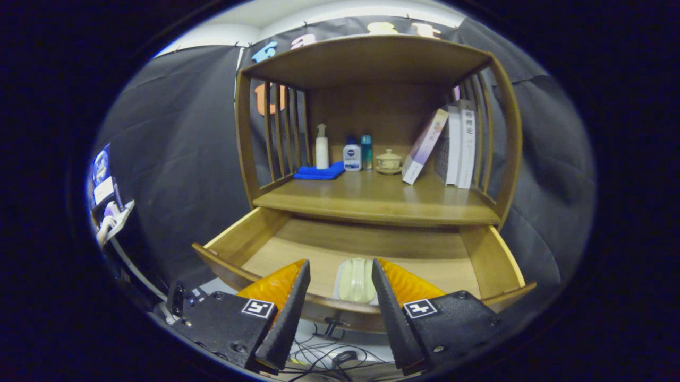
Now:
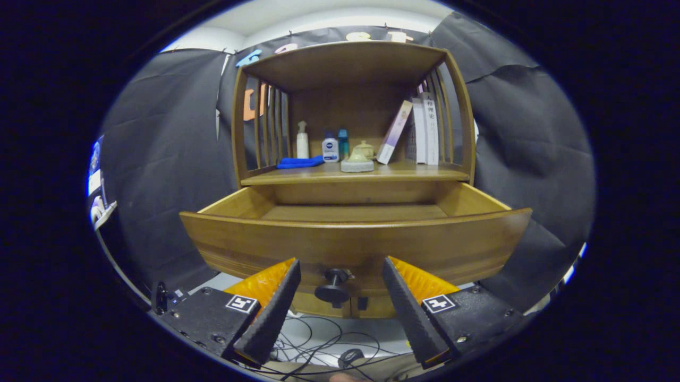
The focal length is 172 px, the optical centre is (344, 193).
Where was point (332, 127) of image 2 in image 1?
[356, 128]
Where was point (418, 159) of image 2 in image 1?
[449, 180]
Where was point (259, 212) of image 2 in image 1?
[273, 229]
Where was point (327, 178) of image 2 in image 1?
[344, 212]
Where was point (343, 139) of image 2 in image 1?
[367, 145]
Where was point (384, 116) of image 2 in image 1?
[414, 121]
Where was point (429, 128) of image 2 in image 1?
[465, 145]
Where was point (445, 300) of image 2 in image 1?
on the gripper
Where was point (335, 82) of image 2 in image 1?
[358, 79]
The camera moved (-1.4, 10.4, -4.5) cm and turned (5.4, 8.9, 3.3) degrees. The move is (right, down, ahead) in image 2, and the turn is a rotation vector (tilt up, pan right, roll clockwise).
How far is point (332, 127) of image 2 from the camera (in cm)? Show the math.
Match in image 1: (356, 128)
Lens distortion: too large to triangulate
Depth ≈ 63.8 cm
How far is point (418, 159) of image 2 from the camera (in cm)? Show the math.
Match in image 1: (449, 180)
Lens distortion: too large to triangulate
Depth ≈ 47.7 cm
